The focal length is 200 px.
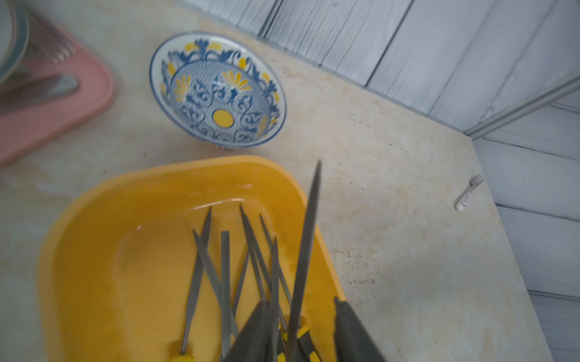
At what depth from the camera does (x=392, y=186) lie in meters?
0.372

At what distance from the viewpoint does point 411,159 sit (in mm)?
438

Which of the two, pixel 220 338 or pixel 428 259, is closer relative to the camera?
pixel 220 338

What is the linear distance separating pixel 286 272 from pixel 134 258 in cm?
13.7

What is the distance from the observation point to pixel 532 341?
450 millimetres

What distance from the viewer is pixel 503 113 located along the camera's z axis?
1.904ft

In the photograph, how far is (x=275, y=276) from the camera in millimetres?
212

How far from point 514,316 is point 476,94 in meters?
0.499

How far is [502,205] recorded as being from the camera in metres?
0.574

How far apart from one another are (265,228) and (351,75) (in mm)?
363

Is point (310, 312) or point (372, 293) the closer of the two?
point (310, 312)

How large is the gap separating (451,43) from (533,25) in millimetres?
156

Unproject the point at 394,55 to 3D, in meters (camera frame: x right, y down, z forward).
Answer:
(0.199, -0.250, 0.406)

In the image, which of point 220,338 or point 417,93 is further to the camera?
point 417,93

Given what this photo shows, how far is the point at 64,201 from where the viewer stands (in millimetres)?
156

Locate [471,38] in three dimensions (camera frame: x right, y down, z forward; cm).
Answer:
(35.1, -28.0, 40.3)

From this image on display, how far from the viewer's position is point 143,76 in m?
0.215

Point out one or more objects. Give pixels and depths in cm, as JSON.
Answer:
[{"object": "files", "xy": [201, 266], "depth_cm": 18.2}, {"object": "pink tray", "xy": [56, 103], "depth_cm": 16.9}, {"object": "storage box", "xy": [157, 188], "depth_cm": 14.8}, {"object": "bowl", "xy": [218, 90], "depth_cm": 23.4}]
